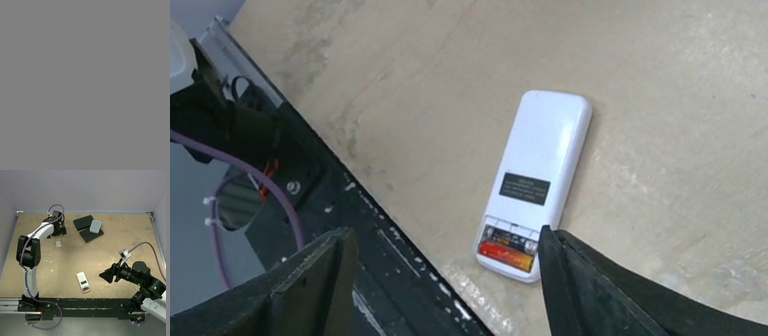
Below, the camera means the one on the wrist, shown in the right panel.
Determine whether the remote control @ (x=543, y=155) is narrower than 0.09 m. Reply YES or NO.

YES.

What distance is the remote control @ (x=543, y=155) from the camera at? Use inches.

The remote control @ (x=543, y=155) has a depth from the camera of 13.9 in.

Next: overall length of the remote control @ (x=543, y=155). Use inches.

Along its longest axis, the remote control @ (x=543, y=155) measures 5.3 in.

